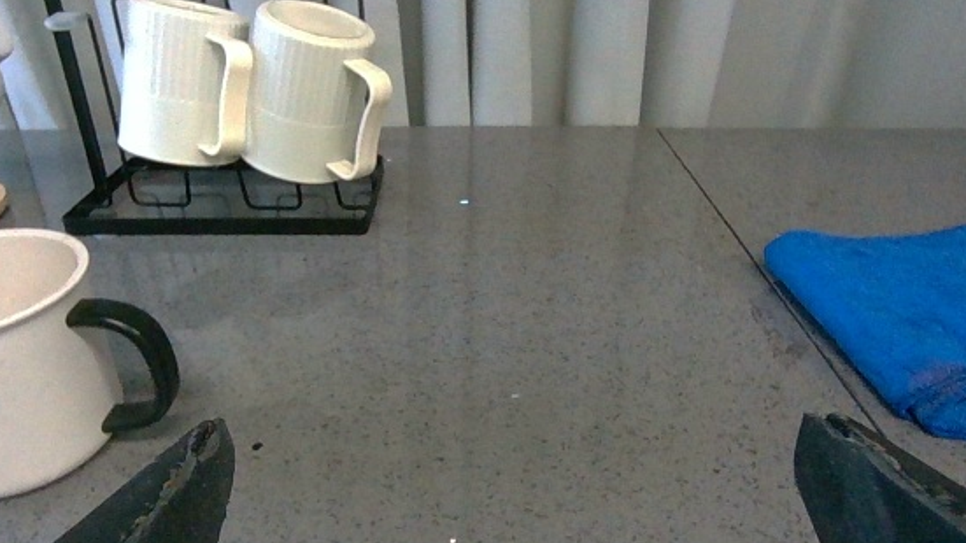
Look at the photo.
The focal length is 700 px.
> How far must the arm move sideways so the gripper is aligned with the folded blue cloth @ (902, 310)?
A) 24.2 cm to the left
B) 24.2 cm to the right
B)
> After a 50 cm push forward along its pointing axis, is the end effector still shy of the folded blue cloth @ (902, 310)?
A) Yes
B) No
B)
